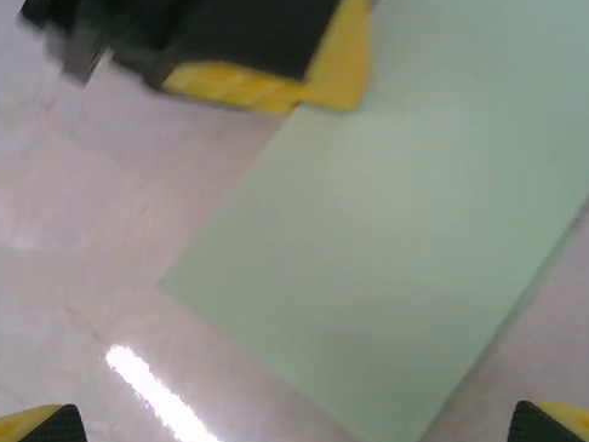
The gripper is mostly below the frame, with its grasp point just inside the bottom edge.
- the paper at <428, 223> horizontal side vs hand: right
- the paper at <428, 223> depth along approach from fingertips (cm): 8
